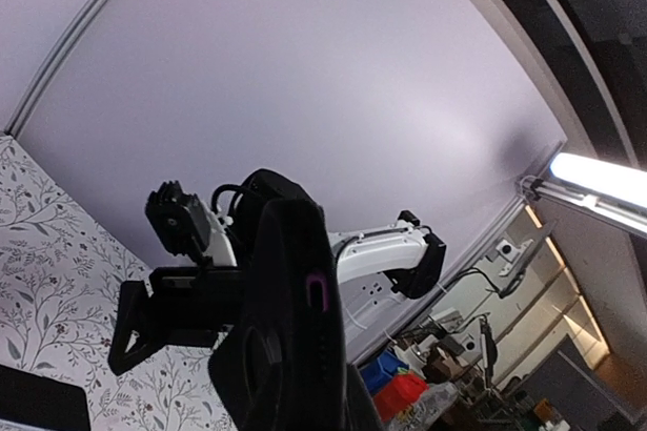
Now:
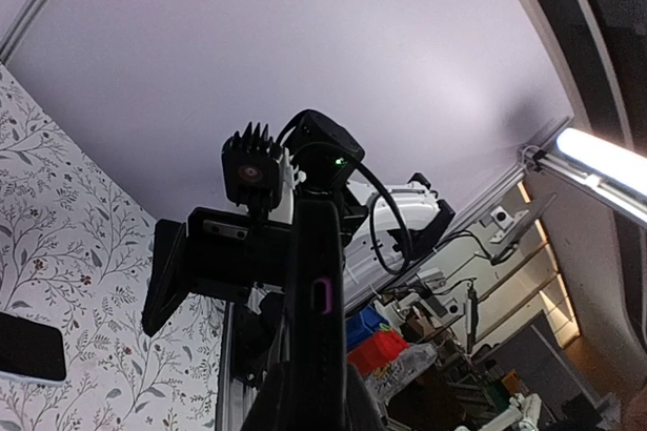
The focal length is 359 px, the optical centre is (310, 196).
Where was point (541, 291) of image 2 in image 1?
[565, 316]
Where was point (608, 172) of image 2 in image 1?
[603, 190]
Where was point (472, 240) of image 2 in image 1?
[481, 276]
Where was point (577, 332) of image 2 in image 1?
[606, 351]
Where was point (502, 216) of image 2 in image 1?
[507, 248]
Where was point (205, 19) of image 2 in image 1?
[202, 90]
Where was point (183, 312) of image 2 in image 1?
[201, 370]
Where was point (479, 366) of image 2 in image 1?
[509, 399]
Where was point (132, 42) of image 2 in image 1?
[135, 115]
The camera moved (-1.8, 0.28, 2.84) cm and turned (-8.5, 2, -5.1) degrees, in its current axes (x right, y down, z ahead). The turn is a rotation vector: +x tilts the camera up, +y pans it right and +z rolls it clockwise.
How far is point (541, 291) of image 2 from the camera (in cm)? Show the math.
Same point in image 1: (565, 316)
Lens distortion: too large to triangulate
Depth ~ 496.9 cm
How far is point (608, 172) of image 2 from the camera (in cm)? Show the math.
Same point in image 1: (603, 190)
Lens distortion: too large to triangulate
Depth ~ 51.3 cm
